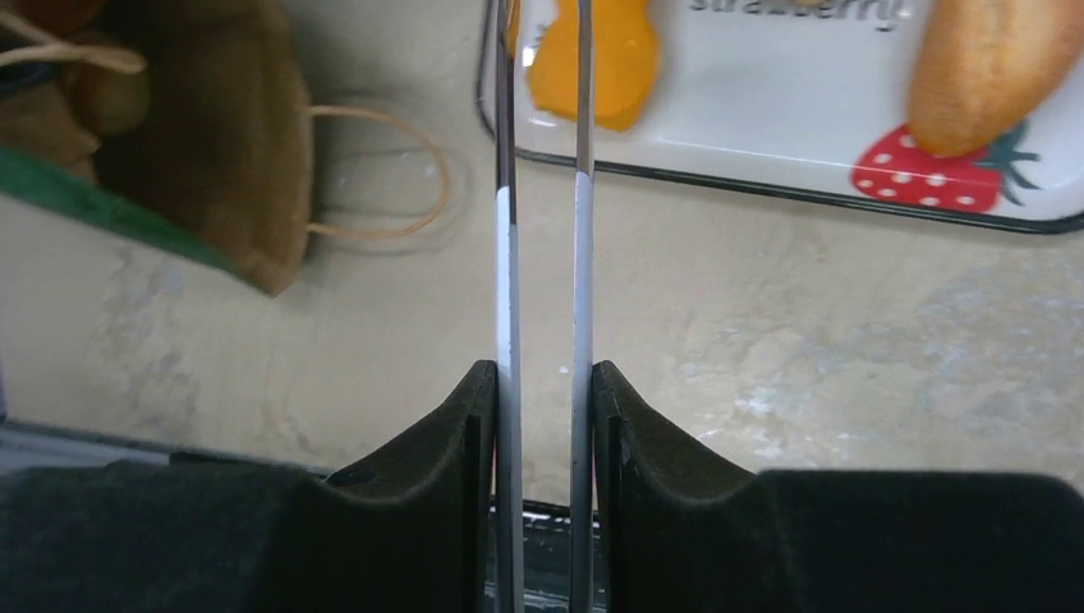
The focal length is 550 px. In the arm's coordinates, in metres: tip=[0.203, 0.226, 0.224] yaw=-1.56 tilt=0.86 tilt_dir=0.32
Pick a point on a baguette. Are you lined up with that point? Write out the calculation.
Baguette: at (1002, 45)
Where the gripper would land if it went straight down: (660, 312)
Gap right in the picture ≈ 0.154 m
Gap up in the picture ≈ 0.125 m
Picture right, in the arm's axes = (cos(yaw), sin(yaw)) = (cos(-1.56), sin(-1.56)) = (0.011, -1.000)
Picture up, in the arm's axes = (-sin(yaw), cos(yaw)) = (1.000, 0.011)
Move = gap right * picture right + gap up * picture up = 0.154 * (0.011, -1.000) + 0.125 * (1.000, 0.011) = (0.127, -0.153) m
New position = tip + move = (0.203, 0.226) + (0.127, -0.153) = (0.330, 0.073) m
Distance to move = sqrt(0.127^2 + (-0.153)^2) = 0.199 m
Lined up (within 0.02 m)? 0.199 >= 0.02, so no
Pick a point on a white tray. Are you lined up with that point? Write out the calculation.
White tray: at (777, 96)
Where the gripper would land if it went straight down: (660, 312)
Gap right in the picture ≈ 0.064 m
Gap up in the picture ≈ 0.124 m
Picture right, in the arm's axes = (cos(yaw), sin(yaw)) = (cos(-1.56), sin(-1.56)) = (0.011, -1.000)
Picture up, in the arm's axes = (-sin(yaw), cos(yaw)) = (1.000, 0.011)
Move = gap right * picture right + gap up * picture up = 0.064 * (0.011, -1.000) + 0.124 * (1.000, 0.011) = (0.125, -0.063) m
New position = tip + move = (0.203, 0.226) + (0.125, -0.063) = (0.328, 0.163) m
Distance to move = sqrt(0.125^2 + (-0.063)^2) = 0.140 m
Lined up (within 0.02 m)? 0.140 >= 0.02, so no
